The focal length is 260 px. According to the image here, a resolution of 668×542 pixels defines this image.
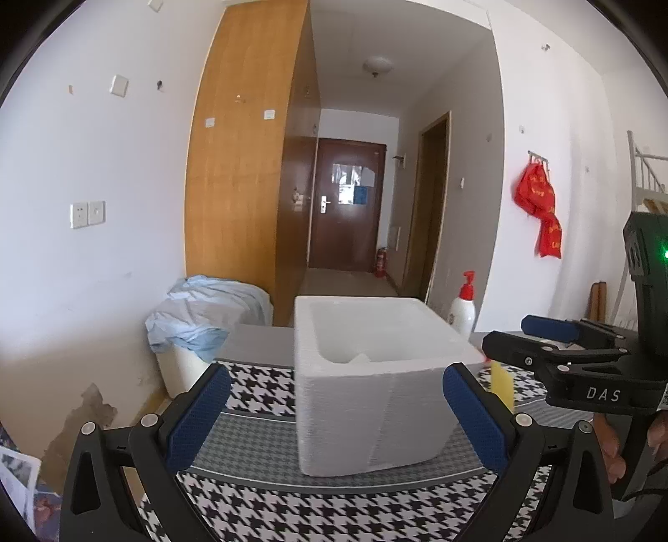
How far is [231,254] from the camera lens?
140.2cm

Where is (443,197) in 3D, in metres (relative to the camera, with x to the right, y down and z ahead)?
(0.942, -0.814, 2.010)

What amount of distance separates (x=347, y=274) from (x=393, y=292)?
2.907 ft

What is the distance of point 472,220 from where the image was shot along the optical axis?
1.56 metres

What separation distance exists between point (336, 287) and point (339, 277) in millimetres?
449

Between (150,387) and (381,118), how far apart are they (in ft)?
13.92

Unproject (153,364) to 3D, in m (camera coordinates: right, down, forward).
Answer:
(-0.954, 0.389, 1.057)

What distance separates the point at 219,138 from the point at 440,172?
81.26 inches

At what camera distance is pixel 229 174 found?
1246 millimetres

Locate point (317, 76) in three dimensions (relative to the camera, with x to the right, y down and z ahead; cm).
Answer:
(-20.3, -241.7, 214.6)

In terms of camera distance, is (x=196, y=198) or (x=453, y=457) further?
(x=196, y=198)

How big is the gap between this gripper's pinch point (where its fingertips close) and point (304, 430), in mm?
125

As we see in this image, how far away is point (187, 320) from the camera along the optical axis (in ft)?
3.36

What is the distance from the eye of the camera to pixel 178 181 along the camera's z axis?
1161 millimetres

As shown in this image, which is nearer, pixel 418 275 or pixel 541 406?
pixel 541 406

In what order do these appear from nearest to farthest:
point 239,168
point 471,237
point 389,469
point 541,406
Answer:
point 389,469, point 541,406, point 239,168, point 471,237

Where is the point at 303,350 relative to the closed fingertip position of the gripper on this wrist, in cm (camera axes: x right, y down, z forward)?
(-2.8, 1.7, 8.9)

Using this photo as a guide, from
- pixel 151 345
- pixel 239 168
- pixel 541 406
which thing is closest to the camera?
pixel 541 406

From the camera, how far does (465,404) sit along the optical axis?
0.09 meters

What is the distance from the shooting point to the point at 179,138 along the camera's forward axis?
1.04 m

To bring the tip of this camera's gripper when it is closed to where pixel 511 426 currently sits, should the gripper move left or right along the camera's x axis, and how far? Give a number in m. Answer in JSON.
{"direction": "right", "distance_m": 0.057}

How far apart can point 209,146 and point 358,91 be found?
237.3 cm

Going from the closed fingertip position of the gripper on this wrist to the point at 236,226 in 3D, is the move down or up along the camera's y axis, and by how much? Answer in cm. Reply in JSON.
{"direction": "up", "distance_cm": 39.6}

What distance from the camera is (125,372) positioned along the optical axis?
824 millimetres

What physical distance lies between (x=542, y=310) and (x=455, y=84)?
2.03 meters

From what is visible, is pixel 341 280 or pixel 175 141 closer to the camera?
pixel 175 141

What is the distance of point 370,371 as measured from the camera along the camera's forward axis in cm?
19.7
